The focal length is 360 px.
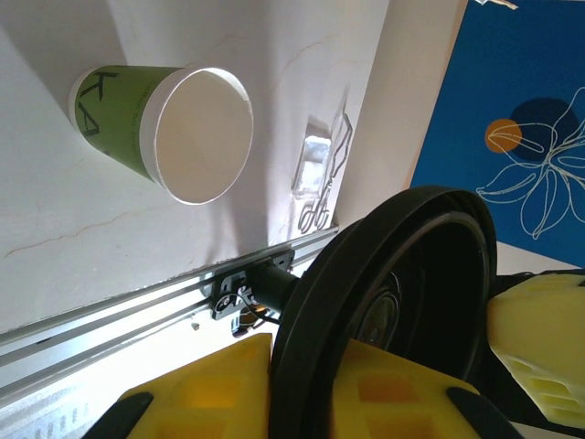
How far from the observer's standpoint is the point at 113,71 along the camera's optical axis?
0.771 feet

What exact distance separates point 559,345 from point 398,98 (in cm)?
69.3

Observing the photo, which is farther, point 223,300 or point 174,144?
point 223,300

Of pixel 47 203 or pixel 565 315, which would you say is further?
pixel 47 203

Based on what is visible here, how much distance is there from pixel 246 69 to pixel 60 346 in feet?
1.070

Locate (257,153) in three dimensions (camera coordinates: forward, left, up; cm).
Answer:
(46.6, 4.6, 8.5)

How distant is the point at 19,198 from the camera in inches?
9.66

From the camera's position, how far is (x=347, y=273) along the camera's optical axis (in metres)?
0.067

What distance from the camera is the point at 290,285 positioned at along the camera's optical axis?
520 millimetres

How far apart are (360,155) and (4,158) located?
652 mm

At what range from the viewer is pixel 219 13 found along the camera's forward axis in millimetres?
340

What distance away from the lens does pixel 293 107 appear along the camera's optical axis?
19.79 inches

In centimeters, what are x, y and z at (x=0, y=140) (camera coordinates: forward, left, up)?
(22.6, 18.6, 5.0)

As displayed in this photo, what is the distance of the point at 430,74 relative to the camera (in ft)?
2.274

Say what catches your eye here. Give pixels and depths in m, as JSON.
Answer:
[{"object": "cup", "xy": [137, 114], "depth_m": 0.203}]

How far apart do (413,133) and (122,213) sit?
588 mm

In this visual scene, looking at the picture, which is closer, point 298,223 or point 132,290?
point 132,290

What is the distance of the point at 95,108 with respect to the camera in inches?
8.99
